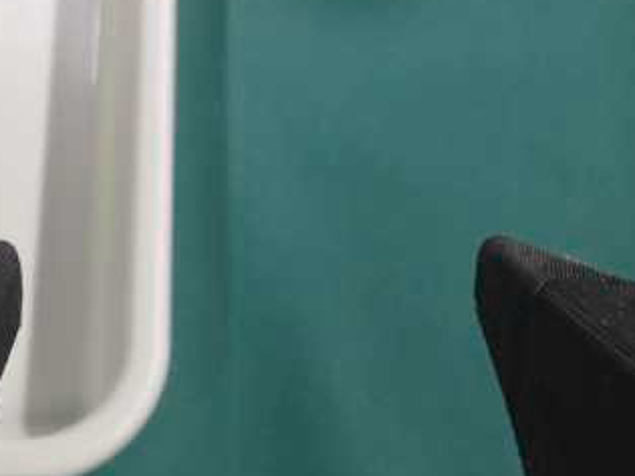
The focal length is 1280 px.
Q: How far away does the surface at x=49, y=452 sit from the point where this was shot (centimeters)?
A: 28.8
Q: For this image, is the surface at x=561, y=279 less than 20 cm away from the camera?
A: yes
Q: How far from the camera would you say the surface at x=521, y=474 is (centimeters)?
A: 33.1
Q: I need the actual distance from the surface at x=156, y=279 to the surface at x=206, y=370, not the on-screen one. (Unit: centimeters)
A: 4.6
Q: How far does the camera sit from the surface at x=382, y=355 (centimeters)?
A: 34.6
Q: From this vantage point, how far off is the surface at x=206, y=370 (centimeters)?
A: 34.3
